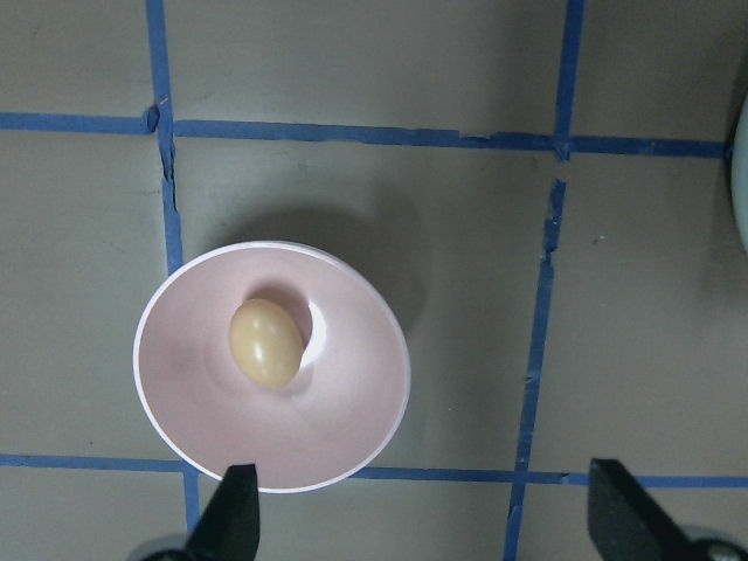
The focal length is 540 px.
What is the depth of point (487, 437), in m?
0.387
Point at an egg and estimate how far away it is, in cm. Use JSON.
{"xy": [265, 344], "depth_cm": 32.2}
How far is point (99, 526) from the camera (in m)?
0.405
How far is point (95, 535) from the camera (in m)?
0.408
